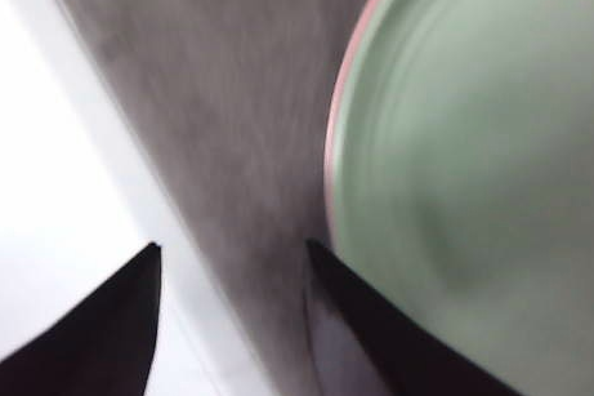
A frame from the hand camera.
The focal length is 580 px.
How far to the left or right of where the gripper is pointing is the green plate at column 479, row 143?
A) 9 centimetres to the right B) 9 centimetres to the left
A)
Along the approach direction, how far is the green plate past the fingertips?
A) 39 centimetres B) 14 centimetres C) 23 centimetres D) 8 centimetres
D)
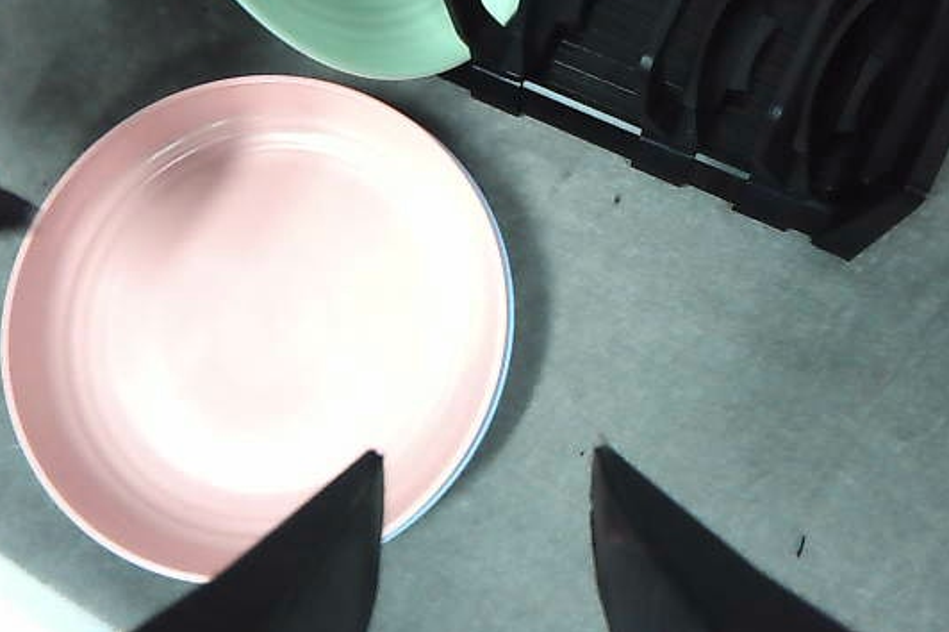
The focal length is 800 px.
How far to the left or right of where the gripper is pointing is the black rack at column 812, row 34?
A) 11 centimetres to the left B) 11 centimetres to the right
B)
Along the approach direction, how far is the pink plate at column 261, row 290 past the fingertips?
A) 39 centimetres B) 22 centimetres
B)
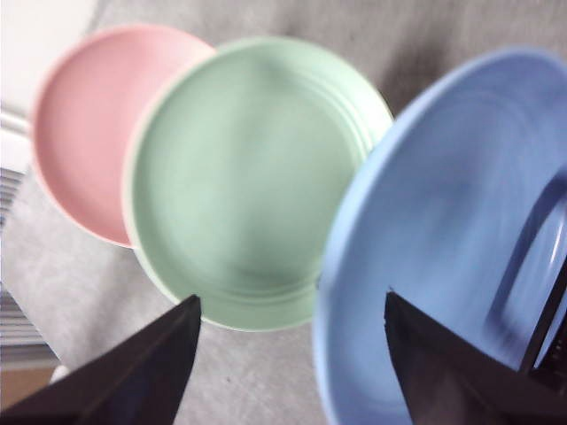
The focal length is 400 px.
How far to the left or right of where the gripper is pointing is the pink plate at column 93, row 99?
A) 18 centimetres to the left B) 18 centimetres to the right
A)
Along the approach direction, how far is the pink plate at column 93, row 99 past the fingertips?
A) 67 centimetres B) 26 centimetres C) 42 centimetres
B)
